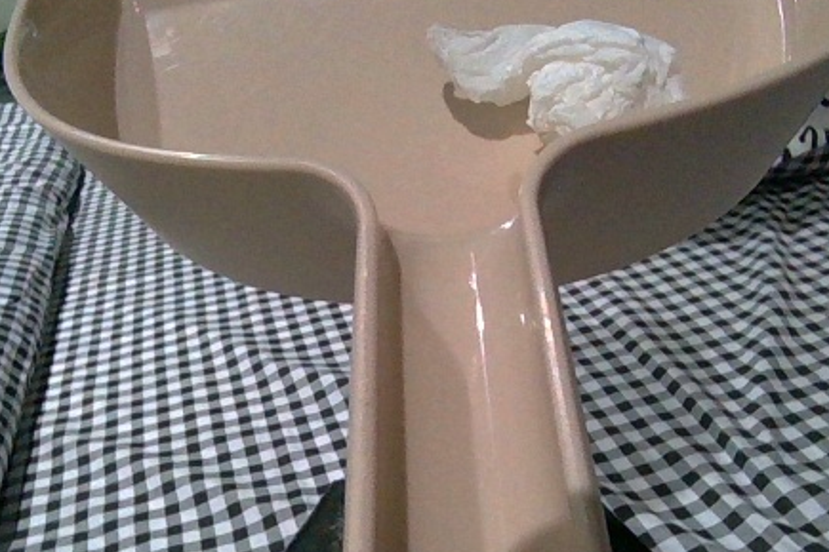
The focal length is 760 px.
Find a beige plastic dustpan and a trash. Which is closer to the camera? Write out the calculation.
Beige plastic dustpan: pixel (262, 92), depth ≈ 23.0 cm
Trash: pixel (563, 67), depth ≈ 20.2 cm
Compare the depths: 20.2 < 23.0
Closer to the camera: trash
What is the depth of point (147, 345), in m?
0.738
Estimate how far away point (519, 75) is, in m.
0.205
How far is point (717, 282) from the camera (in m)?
0.697
